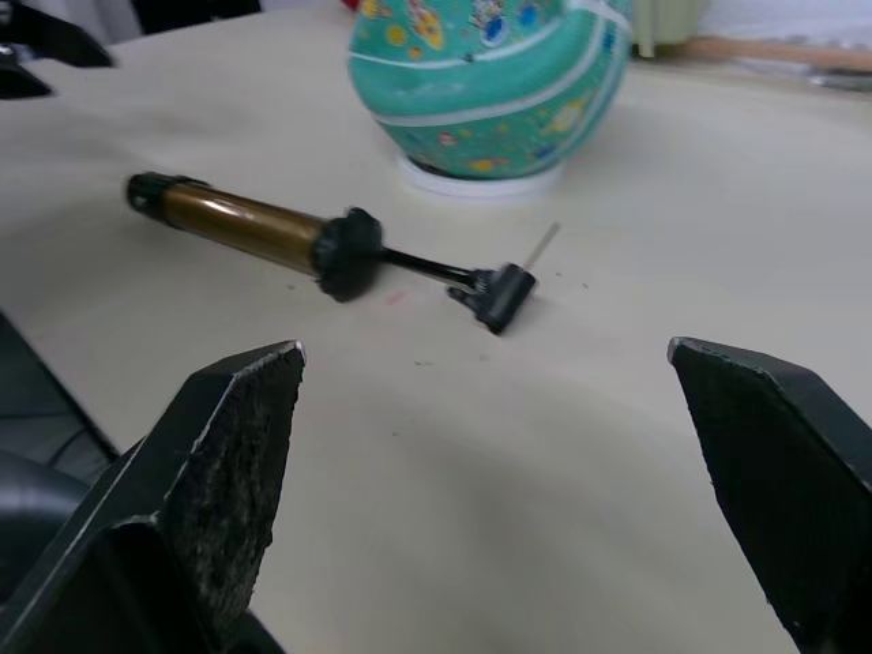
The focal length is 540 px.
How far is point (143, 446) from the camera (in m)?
0.06
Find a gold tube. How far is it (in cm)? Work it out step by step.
Pixel: (279, 235)
Edge pixels: (234, 246), (251, 200)
Span in pixels = sqrt((251 - 234)**2 + (246 - 200)**2) = 49 px
Physical span ~ 2.7 cm
Depth = focal length * physical span / span in pixels = 540 * 2.7 / 49 = 29.8 cm
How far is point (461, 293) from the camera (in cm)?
26.1
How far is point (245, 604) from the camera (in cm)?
7.1
